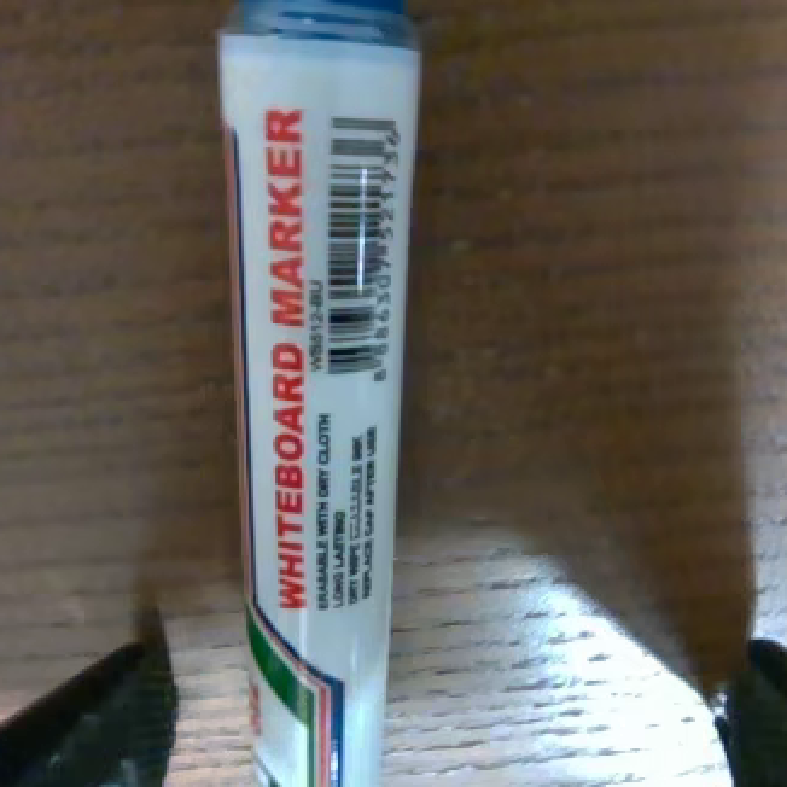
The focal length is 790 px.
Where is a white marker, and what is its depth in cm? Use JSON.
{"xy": [322, 61], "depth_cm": 5.8}
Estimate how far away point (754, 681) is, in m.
0.088
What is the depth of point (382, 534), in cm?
7.6
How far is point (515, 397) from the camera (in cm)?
8.4
